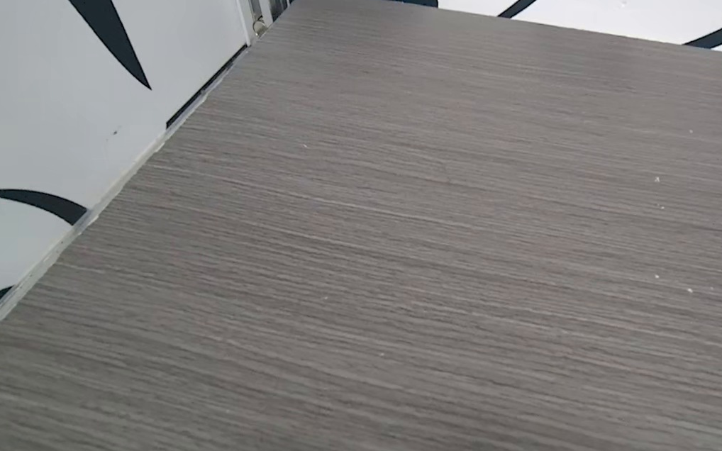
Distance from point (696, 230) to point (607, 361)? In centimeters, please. ~9.9 cm
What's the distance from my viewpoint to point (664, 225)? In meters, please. ~0.226 m
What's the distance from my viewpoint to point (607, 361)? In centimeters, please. ~17.4 cm
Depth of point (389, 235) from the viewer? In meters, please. ~0.235 m
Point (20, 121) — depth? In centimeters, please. ~28.8 cm
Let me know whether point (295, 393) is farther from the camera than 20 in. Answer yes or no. no
